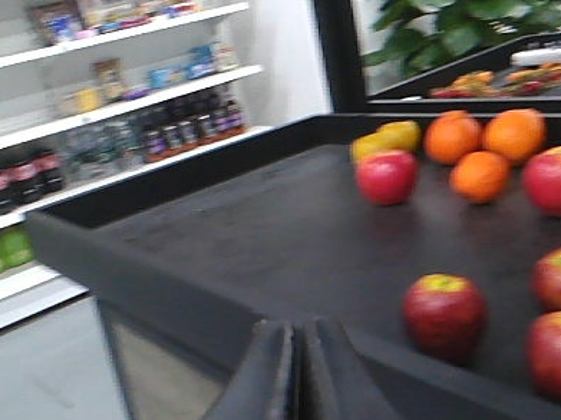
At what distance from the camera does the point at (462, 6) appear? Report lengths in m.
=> 2.837 metres
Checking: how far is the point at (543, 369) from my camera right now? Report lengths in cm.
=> 50.8 centimetres
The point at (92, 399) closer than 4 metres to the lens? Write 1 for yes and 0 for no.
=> 1
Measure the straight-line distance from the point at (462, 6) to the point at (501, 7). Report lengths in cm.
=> 17.9 centimetres
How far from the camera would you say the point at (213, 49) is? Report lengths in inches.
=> 133.2 inches
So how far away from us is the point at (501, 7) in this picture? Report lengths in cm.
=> 270.7 centimetres
